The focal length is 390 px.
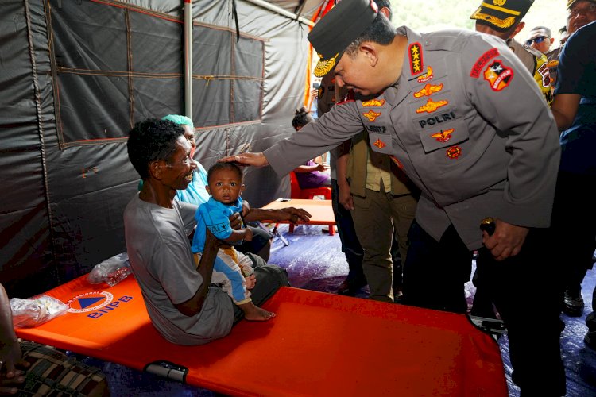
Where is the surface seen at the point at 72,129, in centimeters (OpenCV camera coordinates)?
(-163, -50, 283)

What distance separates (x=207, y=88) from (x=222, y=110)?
1.34 ft

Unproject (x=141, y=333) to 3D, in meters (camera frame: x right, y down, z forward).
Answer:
(-0.84, 0.73, 2.10)

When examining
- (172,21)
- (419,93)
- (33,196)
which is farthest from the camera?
(172,21)

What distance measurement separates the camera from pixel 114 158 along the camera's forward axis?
10.6 ft

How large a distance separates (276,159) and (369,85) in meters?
0.90

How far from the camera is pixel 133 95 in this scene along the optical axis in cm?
335

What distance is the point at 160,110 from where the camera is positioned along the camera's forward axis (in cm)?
369

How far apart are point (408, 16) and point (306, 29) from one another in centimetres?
319

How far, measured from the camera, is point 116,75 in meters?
3.14

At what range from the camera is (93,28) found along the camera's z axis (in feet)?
9.46

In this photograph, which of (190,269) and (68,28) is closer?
(190,269)

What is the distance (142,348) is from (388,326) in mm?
1278

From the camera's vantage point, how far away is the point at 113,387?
220cm

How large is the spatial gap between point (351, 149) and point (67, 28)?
2131 mm

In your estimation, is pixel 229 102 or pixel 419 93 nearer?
pixel 419 93

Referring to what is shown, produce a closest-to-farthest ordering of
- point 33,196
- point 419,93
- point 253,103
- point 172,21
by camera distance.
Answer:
1. point 419,93
2. point 33,196
3. point 172,21
4. point 253,103

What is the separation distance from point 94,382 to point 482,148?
67.9 inches

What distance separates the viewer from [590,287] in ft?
11.5

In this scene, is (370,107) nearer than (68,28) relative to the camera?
Yes

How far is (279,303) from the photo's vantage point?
2.40 meters

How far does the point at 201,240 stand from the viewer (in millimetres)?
2010

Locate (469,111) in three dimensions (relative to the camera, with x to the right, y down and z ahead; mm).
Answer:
(668, -339, 1522)
